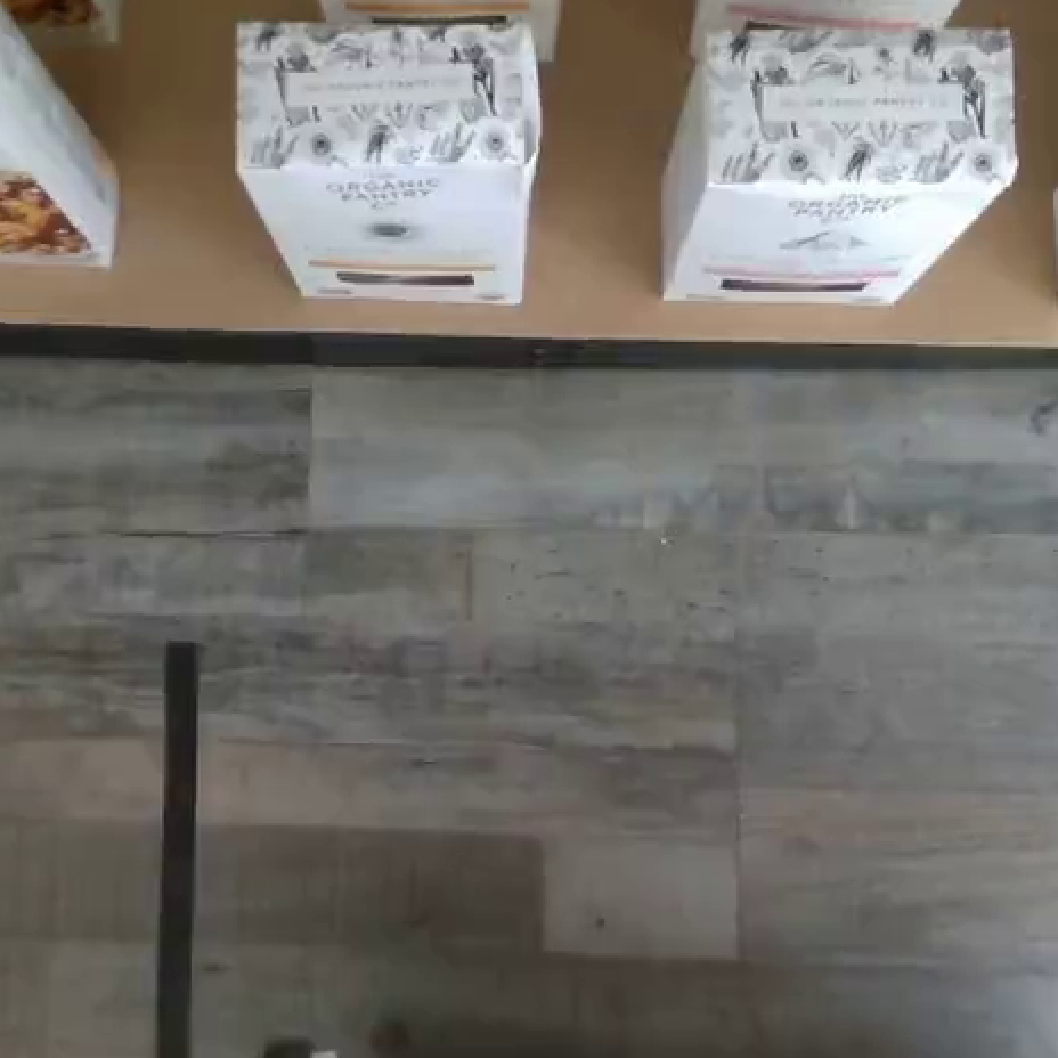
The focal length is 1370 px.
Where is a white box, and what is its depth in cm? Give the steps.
Pixel: (388, 140)
Edges: (238, 163), (536, 163)
Span in pixels = 536 − 238 = 298 px
Physical span ≈ 12.2 cm
Distance = focal length × physical span / span in pixels = 1370 × 12.2 / 298 = 56.1 cm
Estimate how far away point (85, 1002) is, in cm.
77.4
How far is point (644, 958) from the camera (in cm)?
75.5
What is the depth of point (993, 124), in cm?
54.5
